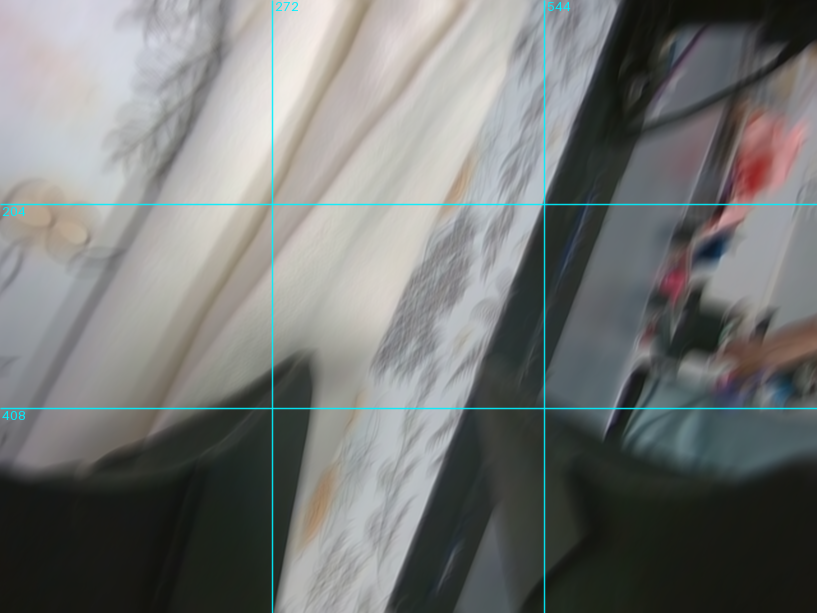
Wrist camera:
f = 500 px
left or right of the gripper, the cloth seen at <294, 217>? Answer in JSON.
{"result": "left"}
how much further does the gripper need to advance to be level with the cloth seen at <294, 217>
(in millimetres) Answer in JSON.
{"result_mm": 16}
